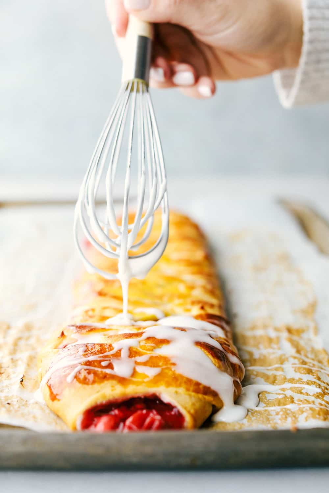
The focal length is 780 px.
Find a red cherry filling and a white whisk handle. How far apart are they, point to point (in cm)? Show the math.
Red cherry filling: at (133, 416), depth ≈ 41.7 cm
White whisk handle: at (137, 50), depth ≈ 49.6 cm
Difference across the image ≈ 21.7 cm
Depth difference = 49.6 - 41.7 = 7.9 cm
Distance = sqrt(difference across the image^2 + depth difference^2) = sqrt(21.7^2 + 7.9^2) = 23.1 cm
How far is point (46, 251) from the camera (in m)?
0.693
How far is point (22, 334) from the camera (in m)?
0.541
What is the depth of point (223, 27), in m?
0.573
